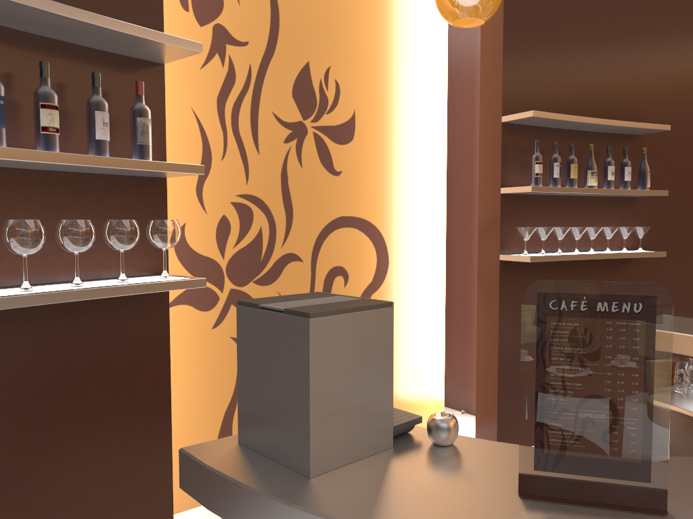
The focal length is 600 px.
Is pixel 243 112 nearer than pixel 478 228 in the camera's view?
Yes

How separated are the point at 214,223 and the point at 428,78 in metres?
2.03

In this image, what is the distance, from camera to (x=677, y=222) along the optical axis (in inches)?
177

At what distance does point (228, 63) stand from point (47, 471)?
7.53ft

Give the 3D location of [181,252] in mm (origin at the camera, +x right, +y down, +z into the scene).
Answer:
(-899, -39, 3275)

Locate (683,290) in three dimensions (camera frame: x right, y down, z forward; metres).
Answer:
(2.55, 0.24, 4.55)

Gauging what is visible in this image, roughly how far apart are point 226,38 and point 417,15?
62.5 inches

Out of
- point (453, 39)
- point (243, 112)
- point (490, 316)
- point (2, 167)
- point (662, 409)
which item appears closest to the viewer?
point (662, 409)

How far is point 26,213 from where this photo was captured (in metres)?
1.98

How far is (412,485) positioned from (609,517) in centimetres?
36

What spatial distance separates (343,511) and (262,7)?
3143mm

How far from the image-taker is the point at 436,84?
14.6 ft

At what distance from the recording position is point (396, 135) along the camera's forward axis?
424 centimetres

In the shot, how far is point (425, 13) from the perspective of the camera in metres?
4.35

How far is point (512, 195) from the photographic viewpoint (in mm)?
3843

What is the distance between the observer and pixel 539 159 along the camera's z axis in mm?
3710

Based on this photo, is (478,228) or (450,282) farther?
(450,282)

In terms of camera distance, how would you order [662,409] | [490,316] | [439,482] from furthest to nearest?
[490,316] → [439,482] → [662,409]

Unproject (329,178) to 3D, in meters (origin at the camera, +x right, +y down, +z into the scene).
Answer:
(-0.11, -0.53, 3.88)

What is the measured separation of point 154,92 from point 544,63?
8.71 feet

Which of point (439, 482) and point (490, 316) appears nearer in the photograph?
point (439, 482)

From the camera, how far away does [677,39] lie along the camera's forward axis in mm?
4394

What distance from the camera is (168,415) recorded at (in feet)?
8.03
